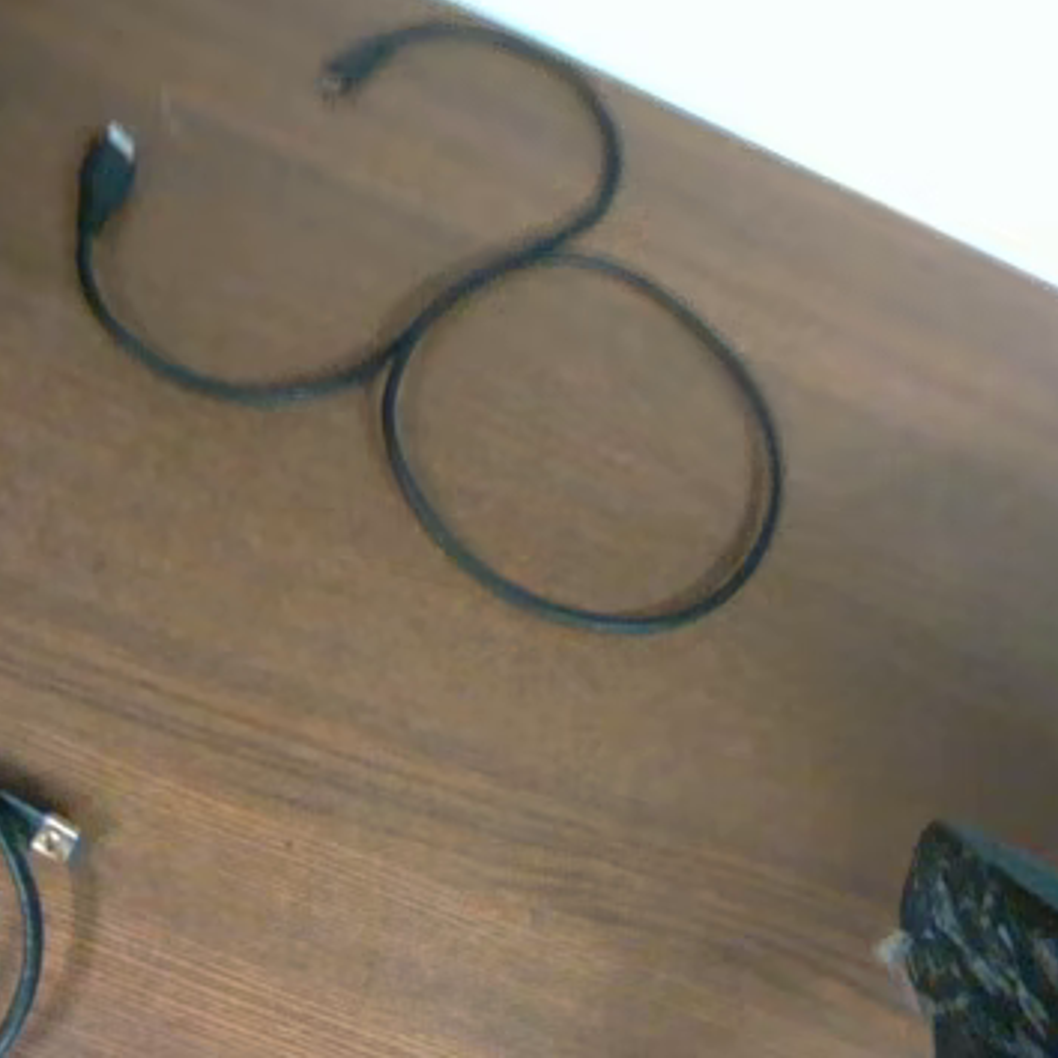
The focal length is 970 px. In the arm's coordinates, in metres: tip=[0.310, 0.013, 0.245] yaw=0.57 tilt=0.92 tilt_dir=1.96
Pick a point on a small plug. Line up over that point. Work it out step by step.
Small plug: pixel (109, 171)
Where the gripper would land: (269, 946)
Error right in the image ≈ -0.097 m
Error up in the image ≈ 0.297 m
Image right, in the arm's axes = (cos(yaw), sin(yaw)) = (cos(0.57), sin(0.57)) = (0.842, 0.540)
Image up, in the arm's axes = (-sin(yaw), cos(yaw)) = (-0.540, 0.842)
Move = error right * image right + error up * image up = -0.097 * (0.842, 0.540) + 0.297 * (-0.540, 0.842) = (-0.242, 0.198) m
Goal = tip + move = (0.310, 0.013) + (-0.242, 0.198) = (0.068, 0.211) m
Distance to move = sqrt((-0.242)^2 + 0.198^2) = 0.313 m
Lined up before the move (within 0.02 m)? 0.313 >= 0.02, so no
